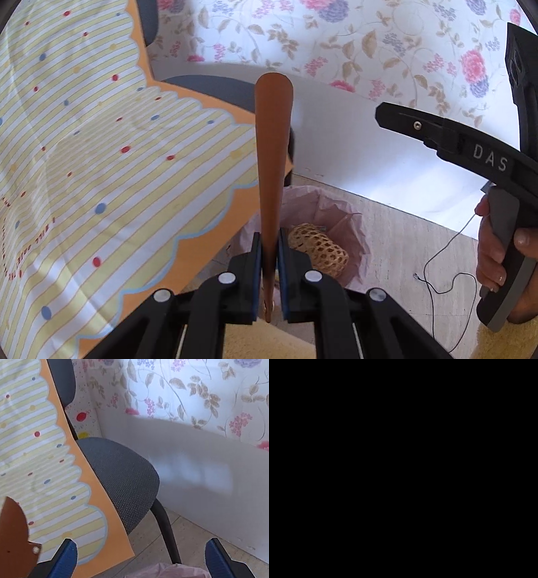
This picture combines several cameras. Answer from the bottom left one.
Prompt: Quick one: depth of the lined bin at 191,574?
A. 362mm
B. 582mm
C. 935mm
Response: A. 362mm

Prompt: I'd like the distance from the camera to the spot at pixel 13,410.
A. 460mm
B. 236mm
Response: A. 460mm

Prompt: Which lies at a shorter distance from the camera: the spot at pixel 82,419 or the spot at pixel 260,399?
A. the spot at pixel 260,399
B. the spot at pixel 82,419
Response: A. the spot at pixel 260,399

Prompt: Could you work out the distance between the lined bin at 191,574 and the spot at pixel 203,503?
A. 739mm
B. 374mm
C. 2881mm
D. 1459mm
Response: B. 374mm

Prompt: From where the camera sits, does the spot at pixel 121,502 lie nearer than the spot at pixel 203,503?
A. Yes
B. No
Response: A. Yes

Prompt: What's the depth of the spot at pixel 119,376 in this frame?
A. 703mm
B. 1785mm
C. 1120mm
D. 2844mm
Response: A. 703mm

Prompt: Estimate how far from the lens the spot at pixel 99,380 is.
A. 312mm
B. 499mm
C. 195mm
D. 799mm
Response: D. 799mm

